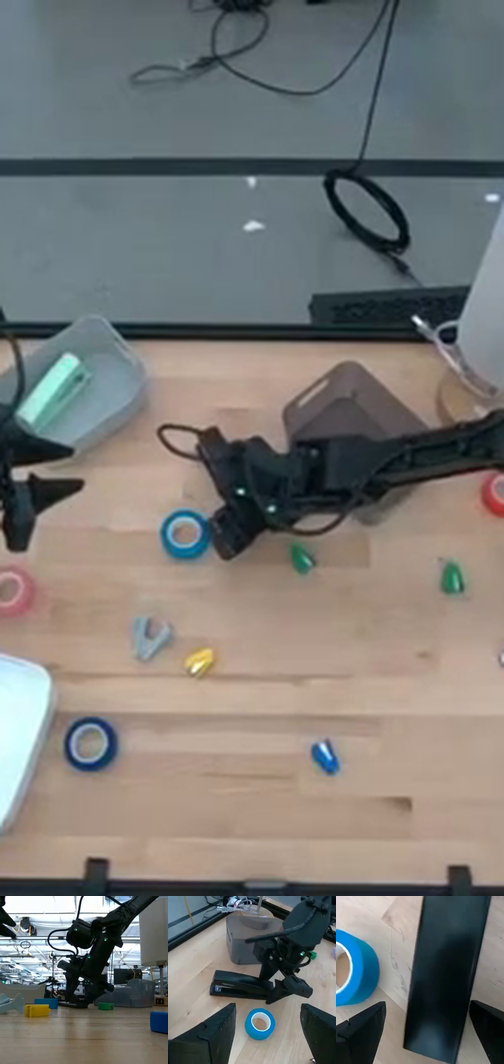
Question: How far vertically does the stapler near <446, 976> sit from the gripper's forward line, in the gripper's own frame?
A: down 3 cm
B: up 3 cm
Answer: B: up 3 cm

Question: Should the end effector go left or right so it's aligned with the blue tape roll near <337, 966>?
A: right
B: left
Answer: B: left

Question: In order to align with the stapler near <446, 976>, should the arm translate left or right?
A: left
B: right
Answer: B: right

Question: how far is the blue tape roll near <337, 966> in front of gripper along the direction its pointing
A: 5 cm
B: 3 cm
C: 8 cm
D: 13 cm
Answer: B: 3 cm

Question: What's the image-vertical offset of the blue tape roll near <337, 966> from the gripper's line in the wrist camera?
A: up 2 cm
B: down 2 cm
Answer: A: up 2 cm

